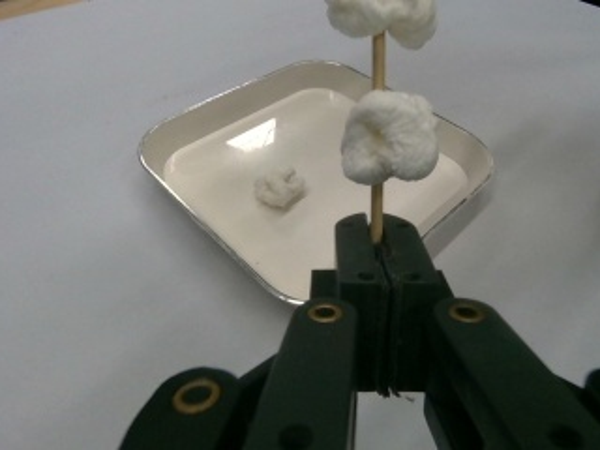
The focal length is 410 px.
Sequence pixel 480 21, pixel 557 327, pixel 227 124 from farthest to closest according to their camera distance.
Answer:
pixel 480 21, pixel 227 124, pixel 557 327

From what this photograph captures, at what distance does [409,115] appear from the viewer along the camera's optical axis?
0.082 metres

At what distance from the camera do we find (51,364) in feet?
0.530

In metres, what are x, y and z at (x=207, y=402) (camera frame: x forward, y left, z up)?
(0.057, 0.013, -0.025)

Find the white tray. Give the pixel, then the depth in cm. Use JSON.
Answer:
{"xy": [205, 126], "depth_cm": 24.6}

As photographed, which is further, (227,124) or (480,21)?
(480,21)

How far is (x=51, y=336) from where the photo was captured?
0.169m

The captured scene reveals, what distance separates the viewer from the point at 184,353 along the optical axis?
164 mm

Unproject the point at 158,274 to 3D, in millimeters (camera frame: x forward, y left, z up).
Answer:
(188, 63, -22)

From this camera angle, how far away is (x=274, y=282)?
0.603 feet

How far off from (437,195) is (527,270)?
60 mm

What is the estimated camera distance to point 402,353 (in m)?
0.076

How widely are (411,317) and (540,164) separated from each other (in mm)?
217

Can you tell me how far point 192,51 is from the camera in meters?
0.319

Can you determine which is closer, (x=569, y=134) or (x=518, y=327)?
(x=518, y=327)

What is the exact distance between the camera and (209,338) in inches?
6.62

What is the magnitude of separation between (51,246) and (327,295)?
167mm

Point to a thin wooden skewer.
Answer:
(377, 199)

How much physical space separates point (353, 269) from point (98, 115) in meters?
0.241
